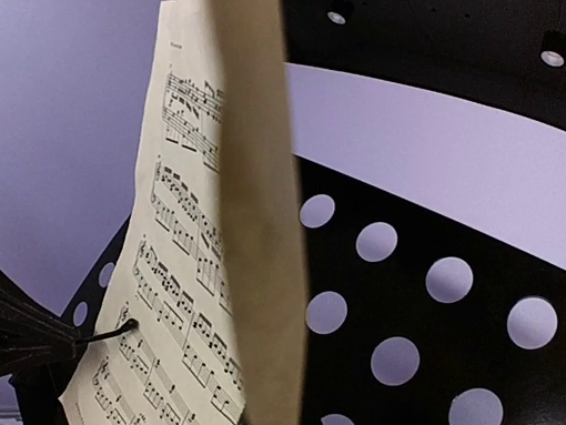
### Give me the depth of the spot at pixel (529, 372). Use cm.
The camera is 11.6 cm from the spot at pixel (529, 372).

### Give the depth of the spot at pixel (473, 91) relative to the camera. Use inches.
Close to 132.1 in.

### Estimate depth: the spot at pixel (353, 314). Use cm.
Its depth is about 17.3 cm.

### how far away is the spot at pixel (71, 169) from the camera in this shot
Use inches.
About 24.0 in from the camera.

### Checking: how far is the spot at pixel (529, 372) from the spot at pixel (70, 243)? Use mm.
Approximately 750 mm.

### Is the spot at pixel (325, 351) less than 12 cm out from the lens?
nope

